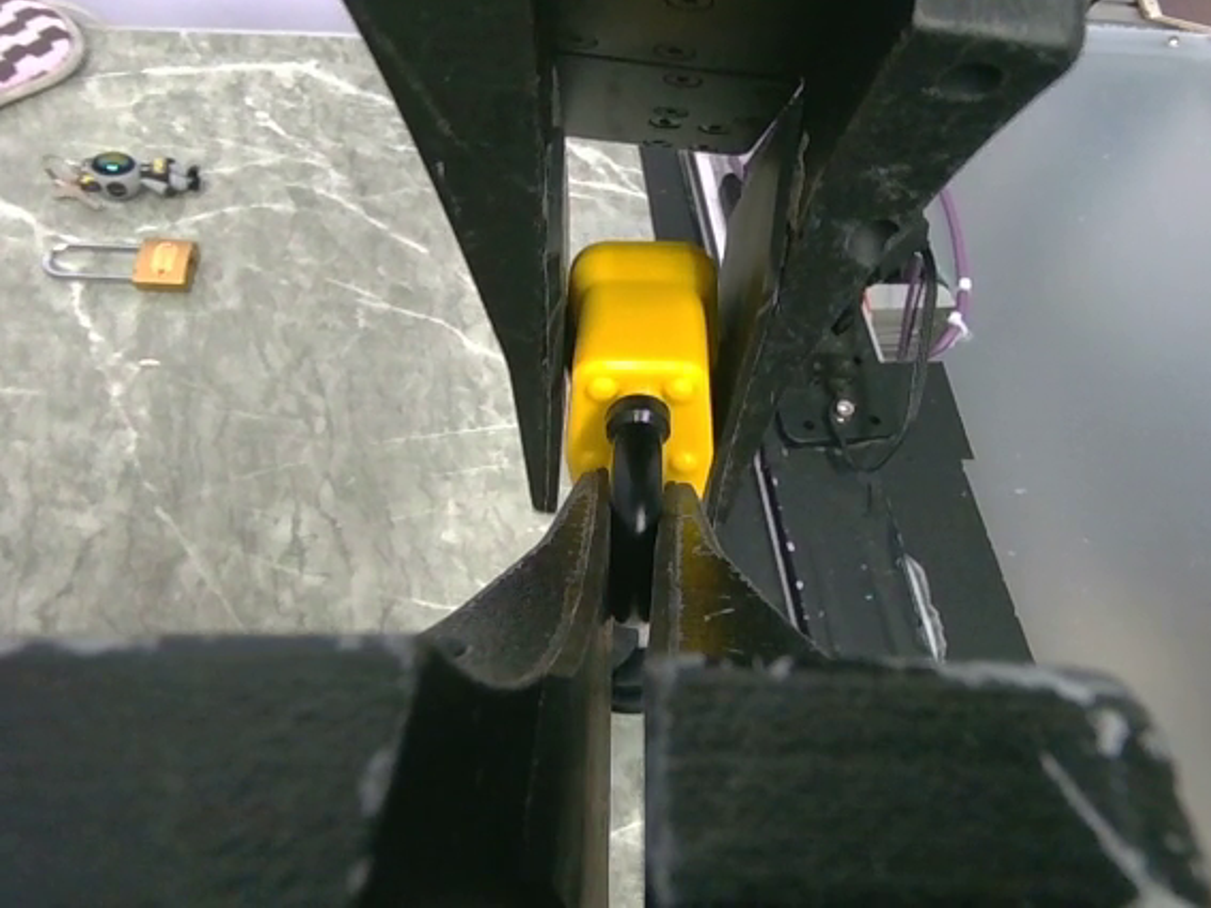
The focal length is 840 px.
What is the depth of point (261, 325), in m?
0.449
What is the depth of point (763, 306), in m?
0.136
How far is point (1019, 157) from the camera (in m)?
0.623
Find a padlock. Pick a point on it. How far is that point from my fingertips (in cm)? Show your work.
Where the fingertips would meet: pixel (647, 500), depth ≈ 14.9 cm
Padlock: pixel (163, 261), depth ≈ 44.6 cm
Ahead = object depth - fingertip depth = 44.6 - 14.9 = 29.7 cm
Right of the fingertips ≈ -27.3 cm
Down from the fingertips ≈ -9.2 cm
Straight-line distance = sqrt(ahead^2 + right^2 + down^2) = sqrt(29.7^2 + (-27.3)^2 + (-9.2)^2) = 41.4 cm
